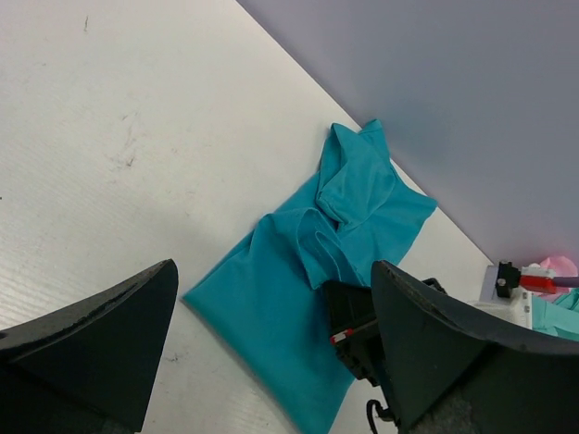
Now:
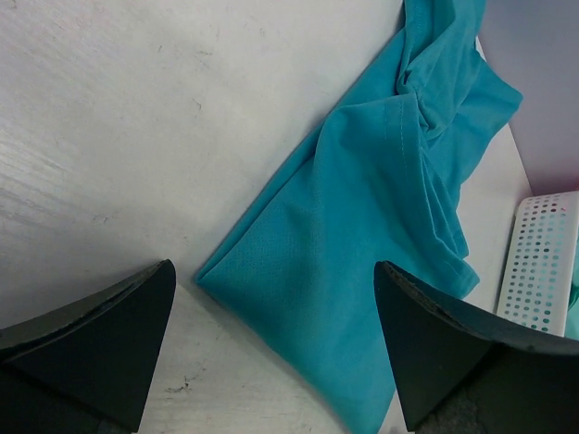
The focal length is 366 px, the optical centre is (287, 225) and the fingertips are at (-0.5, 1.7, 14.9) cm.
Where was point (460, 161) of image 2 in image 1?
[383, 244]
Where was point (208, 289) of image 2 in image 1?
[188, 303]
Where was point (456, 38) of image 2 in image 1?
[365, 170]
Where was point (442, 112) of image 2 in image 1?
[355, 214]
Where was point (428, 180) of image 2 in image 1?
[327, 252]
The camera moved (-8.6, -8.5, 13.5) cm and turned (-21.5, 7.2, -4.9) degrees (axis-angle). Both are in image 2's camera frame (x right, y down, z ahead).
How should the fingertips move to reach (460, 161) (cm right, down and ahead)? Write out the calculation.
In image 1: (383, 244)
Lens distortion: small
With the camera's turn undone = (383, 244) rotated by (21.5, -7.2, 4.9) degrees = (342, 110)
Shift in x = 342 - 460 = -118 px
Pixels from centre = 342 - 287 = 55 px
Depth = (focal length × move right - pixels from centre × move ahead) / shift = (366 × (-8.6) - 55 × 13.5) / (-118) = (-3147.6 - 742.5) / (-118) = -3890.1 / (-118) = 33.0 cm
Right of the camera ≈ 15.8 cm
Down from the camera ≈ -5.8 cm
From the fingertips = (right, down, depth) - fingertips = (15.8, -5.8, 33.0) - (-0.5, 1.7, 14.9) = (16.3, -7.5, 18.1) cm
Is that point where the fingertips would close? no
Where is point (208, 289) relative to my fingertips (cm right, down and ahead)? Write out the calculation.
In image 1: (188, 303)
Lens distortion: small
With the camera's turn undone = (188, 303) rotated by (21.5, -7.2, 4.9) degrees = (136, 153)
Shift in y = 153 - 289 = -136 px
Pixels from centre = 153 - 225 = -72 px
Depth = (focal length × move down - pixels from centre × move ahead) / shift = (366 × (-8.5) - (-72) × 13.5) / (-136) = (-3111 - (-972)) / (-136) = -2139 / (-136) = 15.7 cm
Right of the camera = (x - centre x) × depth / focal length = (208 - 287) × 15.7 / 366 = -3.4 cm
Down from the camera = (y - centre y) × depth / focal length = (289 - 225) × 15.7 / 366 = 2.7 cm
From the fingertips = (right, down, depth) - fingertips = (-3.4, 2.7, 15.7) - (-0.5, 1.7, 14.9) = (-2.9, 1.0, 0.8) cm
Is that point where the fingertips would close? maybe
